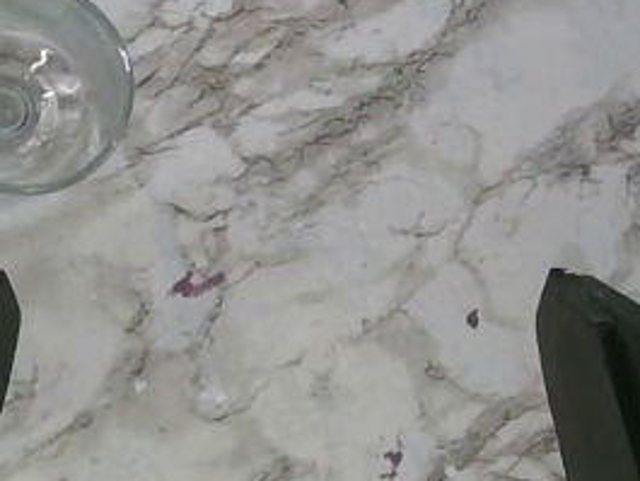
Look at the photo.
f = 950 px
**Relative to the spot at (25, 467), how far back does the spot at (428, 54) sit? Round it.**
7 centimetres.

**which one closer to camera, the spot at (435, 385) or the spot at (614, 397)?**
The spot at (614, 397).

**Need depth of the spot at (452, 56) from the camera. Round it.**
48 centimetres.

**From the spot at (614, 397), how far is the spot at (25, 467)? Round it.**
34 centimetres.

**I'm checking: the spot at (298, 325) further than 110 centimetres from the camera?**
No.

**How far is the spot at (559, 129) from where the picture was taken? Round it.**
51 centimetres.

